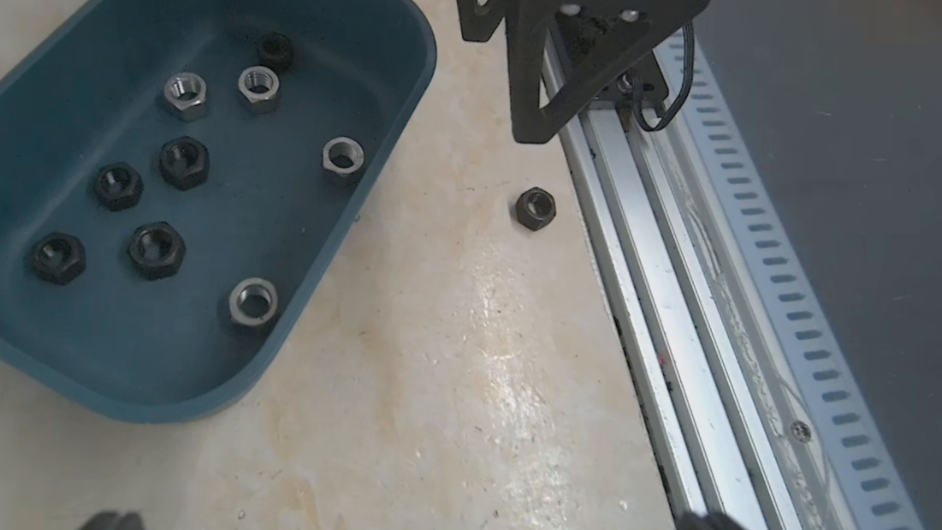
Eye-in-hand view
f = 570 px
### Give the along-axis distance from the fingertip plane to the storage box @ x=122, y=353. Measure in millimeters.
147

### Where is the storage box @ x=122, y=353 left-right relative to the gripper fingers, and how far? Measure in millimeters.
left 125

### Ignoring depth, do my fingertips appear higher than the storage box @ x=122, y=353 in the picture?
no

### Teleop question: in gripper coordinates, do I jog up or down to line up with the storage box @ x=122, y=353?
down

